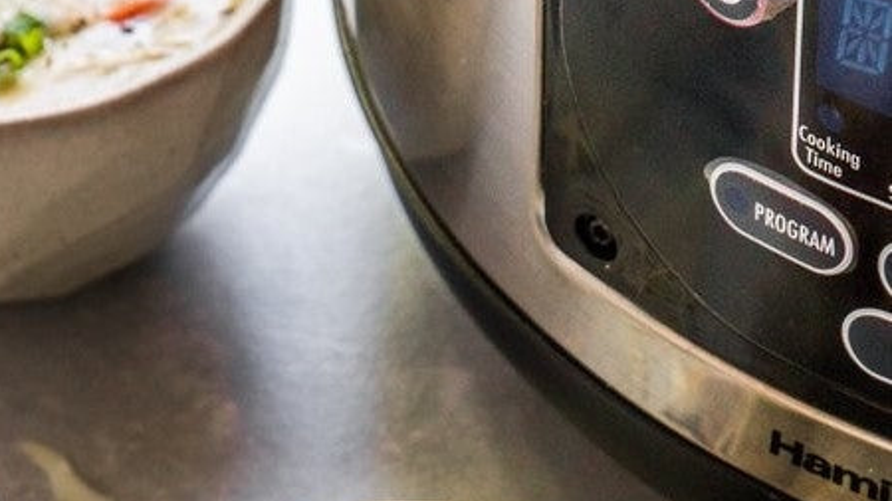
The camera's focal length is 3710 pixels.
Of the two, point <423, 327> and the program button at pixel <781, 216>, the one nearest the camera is the program button at pixel <781, 216>.
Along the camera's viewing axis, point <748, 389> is 60.5 centimeters out.
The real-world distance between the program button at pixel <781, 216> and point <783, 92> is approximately 2.1 centimeters.
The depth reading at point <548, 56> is 60.1 centimeters.
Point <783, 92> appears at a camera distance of 56.0 centimeters.
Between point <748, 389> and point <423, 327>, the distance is 15.4 centimeters.
